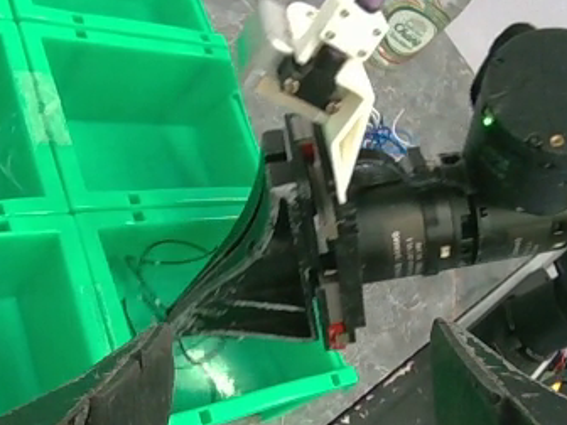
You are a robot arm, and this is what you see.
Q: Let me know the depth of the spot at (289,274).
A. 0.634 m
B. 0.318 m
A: B
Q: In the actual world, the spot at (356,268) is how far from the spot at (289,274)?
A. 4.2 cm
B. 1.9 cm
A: A
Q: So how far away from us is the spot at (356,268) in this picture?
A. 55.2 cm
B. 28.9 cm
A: B
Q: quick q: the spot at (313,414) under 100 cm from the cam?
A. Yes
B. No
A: A
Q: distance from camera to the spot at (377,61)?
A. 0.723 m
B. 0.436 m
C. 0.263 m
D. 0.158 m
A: A
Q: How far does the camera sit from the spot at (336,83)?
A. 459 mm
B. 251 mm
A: B
